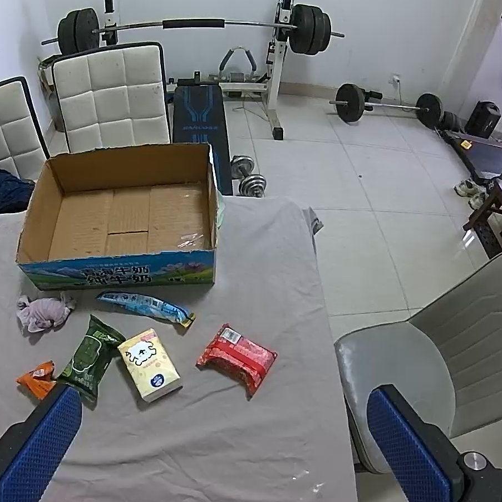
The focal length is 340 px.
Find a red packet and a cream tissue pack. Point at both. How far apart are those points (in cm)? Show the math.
Red packet: at (236, 359), depth: about 50.0 cm
Cream tissue pack: at (149, 364), depth: about 47.4 cm
Gap across the image: about 12.4 cm
Depth gap = 50.0 - 47.4 = 2.6 cm
Total distance = sqrt(gap across the image^2 + depth gap^2) = sqrt(12.4^2 + 2.6^2) = 12.7 cm
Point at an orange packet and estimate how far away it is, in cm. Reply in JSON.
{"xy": [36, 379], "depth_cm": 44.4}
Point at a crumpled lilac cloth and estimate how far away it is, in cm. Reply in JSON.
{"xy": [44, 313], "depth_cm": 50.9}
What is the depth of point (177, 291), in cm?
58.0
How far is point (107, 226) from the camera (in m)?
0.63
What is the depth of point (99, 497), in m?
0.41
